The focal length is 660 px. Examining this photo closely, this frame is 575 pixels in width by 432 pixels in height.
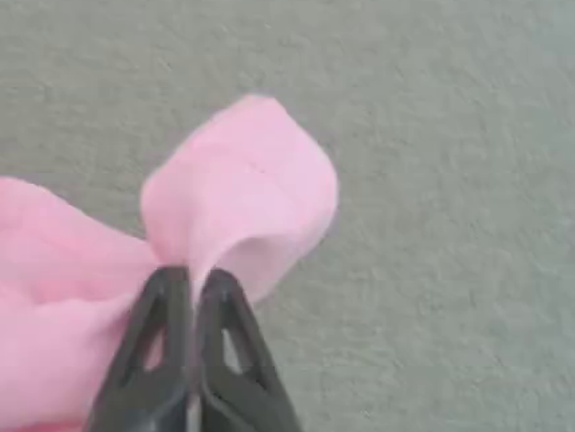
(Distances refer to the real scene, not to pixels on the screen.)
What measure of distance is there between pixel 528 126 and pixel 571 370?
0.091 metres

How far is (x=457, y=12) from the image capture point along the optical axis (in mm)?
285

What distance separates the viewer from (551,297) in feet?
0.712

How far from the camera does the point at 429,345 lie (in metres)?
0.200

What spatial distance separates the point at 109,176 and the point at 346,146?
82mm

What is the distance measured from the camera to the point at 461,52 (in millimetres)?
271

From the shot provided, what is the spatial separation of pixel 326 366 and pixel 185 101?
104 mm

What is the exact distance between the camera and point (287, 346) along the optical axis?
0.628ft

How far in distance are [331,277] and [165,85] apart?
9.2 cm

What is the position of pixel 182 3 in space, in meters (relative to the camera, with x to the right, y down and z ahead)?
(-0.041, -0.085, 0.261)

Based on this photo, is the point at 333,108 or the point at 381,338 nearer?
the point at 381,338

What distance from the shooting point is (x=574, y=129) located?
0.258 m

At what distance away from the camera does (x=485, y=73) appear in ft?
0.874

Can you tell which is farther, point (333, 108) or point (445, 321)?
point (333, 108)

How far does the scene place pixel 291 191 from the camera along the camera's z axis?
0.135 m

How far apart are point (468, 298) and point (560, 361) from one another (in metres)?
0.030

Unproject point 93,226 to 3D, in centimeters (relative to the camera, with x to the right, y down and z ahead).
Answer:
(-5.4, 0.3, 18.1)

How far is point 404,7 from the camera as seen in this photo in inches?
11.05

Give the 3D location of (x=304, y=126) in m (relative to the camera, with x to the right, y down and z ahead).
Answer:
(0.006, -0.031, 0.235)

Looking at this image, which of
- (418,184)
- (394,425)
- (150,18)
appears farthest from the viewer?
(150,18)

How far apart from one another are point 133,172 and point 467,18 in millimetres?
155

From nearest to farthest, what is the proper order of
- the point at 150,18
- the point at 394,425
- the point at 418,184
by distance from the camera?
the point at 394,425
the point at 418,184
the point at 150,18

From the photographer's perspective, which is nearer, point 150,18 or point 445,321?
point 445,321
